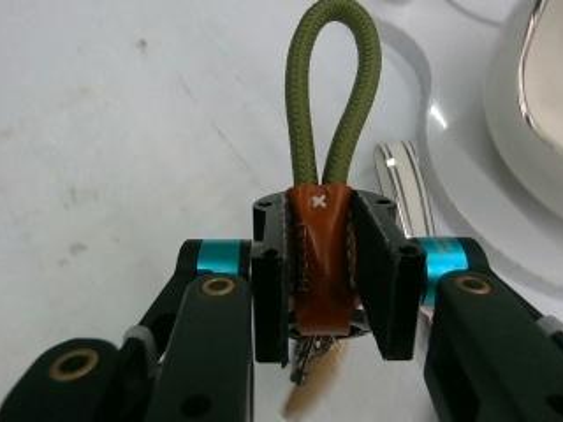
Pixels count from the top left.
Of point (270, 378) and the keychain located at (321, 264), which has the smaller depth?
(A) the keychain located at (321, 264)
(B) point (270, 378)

(A) the keychain located at (321, 264)

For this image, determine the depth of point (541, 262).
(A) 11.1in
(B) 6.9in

(B) 6.9in

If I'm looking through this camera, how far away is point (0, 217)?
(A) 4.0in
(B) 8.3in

(B) 8.3in

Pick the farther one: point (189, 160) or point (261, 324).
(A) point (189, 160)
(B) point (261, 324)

(A) point (189, 160)

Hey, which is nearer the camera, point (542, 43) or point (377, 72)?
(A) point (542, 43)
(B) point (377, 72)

(B) point (377, 72)

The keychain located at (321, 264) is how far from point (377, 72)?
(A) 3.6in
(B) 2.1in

(B) 2.1in

